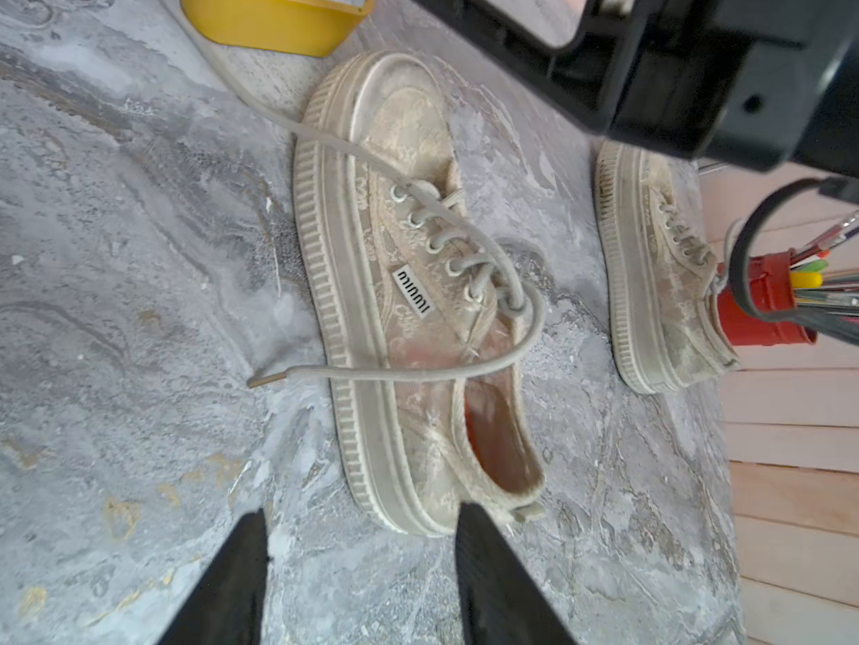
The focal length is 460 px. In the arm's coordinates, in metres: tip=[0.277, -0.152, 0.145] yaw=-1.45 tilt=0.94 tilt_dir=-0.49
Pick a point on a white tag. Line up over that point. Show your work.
White tag: pixel (404, 276)
Where the gripper would land: (173, 460)
Error right in the image ≈ 0.084 m
Error up in the image ≈ 0.075 m
Image right, in the arm's axes = (cos(yaw), sin(yaw)) = (cos(-1.45), sin(-1.45)) = (0.121, -0.993)
Image up, in the arm's axes = (-sin(yaw), cos(yaw)) = (0.993, 0.121)
Move = error right × image right + error up × image up = 0.084 × (0.121, -0.993) + 0.075 × (0.993, 0.121) = (0.085, -0.074) m
New position = tip + move = (0.277, -0.152) + (0.085, -0.074) = (0.362, -0.226) m
Length of the move = √(0.085² + (-0.074)²) = 0.113 m
Lined up to begin with (within 0.02 m)? 0.113 ≥ 0.02, so no
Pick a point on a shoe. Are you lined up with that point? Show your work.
Shoe: pixel (674, 350)
Where the gripper would land: (173, 460)
Error right in the image ≈ 0.407 m
Error up in the image ≈ 0.057 m
Image right, in the arm's axes = (cos(yaw), sin(yaw)) = (cos(-1.45), sin(-1.45)) = (0.121, -0.993)
Image up, in the arm's axes = (-sin(yaw), cos(yaw)) = (0.993, 0.121)
Move = error right × image right + error up × image up = 0.407 × (0.121, -0.993) + 0.057 × (0.993, 0.121) = (0.106, -0.397) m
New position = tip + move = (0.277, -0.152) + (0.106, -0.397) = (0.383, -0.549) m
Length of the move = √(0.106² + (-0.397)²) = 0.411 m
Lined up (within 0.02 m)? 0.411 ≥ 0.02, so no
